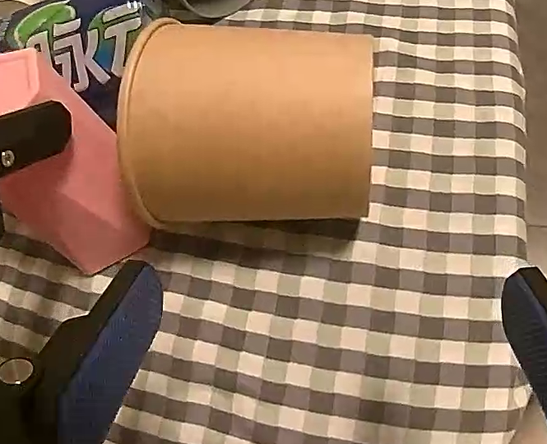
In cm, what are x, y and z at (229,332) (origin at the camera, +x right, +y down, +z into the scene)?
(-1.9, 4.8, 21.6)

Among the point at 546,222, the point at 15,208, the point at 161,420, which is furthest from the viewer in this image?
the point at 546,222

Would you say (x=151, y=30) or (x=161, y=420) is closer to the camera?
(x=151, y=30)

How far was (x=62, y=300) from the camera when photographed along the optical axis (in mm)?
239

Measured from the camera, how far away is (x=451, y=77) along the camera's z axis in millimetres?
238

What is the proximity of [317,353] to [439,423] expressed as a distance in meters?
0.058

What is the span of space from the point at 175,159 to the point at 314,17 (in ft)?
0.482

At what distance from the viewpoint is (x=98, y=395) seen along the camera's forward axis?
0.088 meters

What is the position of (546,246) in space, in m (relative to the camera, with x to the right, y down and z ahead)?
(0.413, 0.050, 0.699)

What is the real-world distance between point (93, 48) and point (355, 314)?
0.546ft

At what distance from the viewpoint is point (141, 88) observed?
6.62 inches

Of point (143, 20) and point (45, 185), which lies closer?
point (45, 185)

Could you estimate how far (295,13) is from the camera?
10.78 inches

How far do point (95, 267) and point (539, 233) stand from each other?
0.681 m

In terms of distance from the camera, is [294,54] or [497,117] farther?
[497,117]

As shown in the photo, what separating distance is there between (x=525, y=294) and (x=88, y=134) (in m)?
0.165

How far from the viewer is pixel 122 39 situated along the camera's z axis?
0.706 ft

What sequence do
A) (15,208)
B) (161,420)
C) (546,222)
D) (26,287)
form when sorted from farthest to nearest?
(546,222), (26,287), (161,420), (15,208)

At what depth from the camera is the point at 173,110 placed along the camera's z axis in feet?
0.549

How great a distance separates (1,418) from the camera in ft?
0.230

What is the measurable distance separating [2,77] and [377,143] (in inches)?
6.64

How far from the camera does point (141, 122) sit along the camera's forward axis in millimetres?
169

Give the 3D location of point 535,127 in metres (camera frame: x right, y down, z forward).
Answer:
(0.443, -0.150, 0.766)
